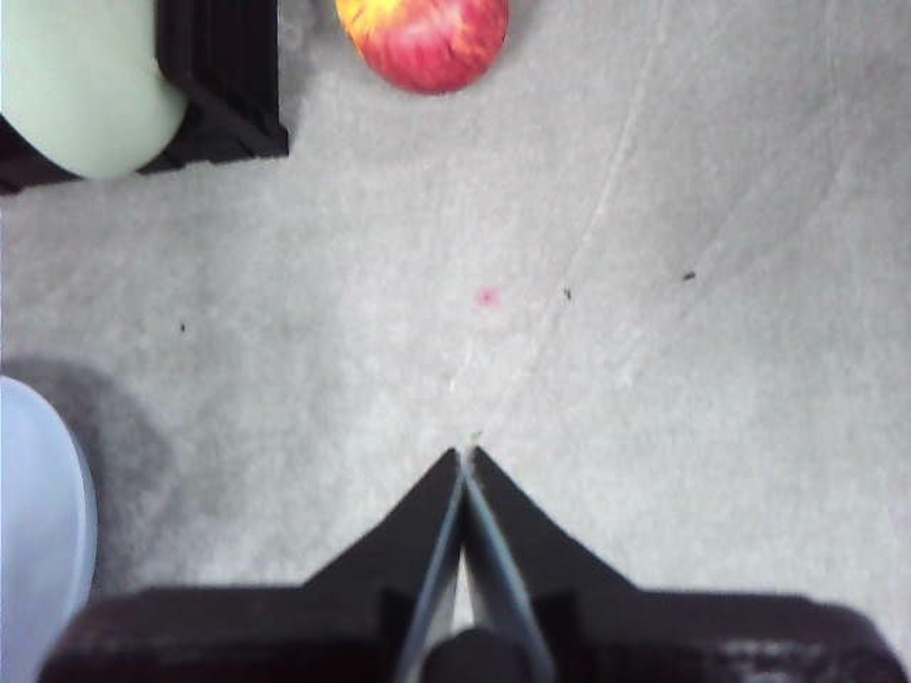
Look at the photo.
Distance, please: fingertips to the pale green plate @ column 79, row 78. Answer in centimeters.
18.8 cm
